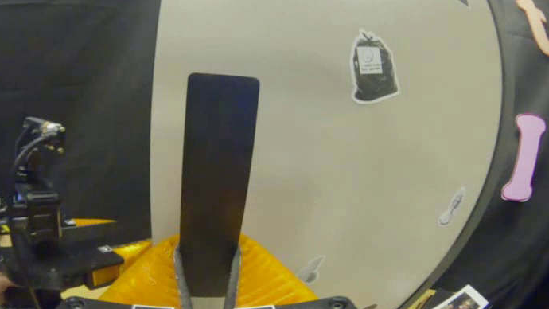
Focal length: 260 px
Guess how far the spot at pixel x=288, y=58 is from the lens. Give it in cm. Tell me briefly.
14.9 cm or so.
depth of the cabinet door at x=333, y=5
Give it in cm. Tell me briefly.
About 14.9 cm from the camera.
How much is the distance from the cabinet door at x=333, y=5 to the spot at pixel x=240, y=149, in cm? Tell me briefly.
That's roughly 13.4 cm.
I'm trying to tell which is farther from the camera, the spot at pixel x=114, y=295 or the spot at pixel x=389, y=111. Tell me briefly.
The farther one is the spot at pixel x=389, y=111.
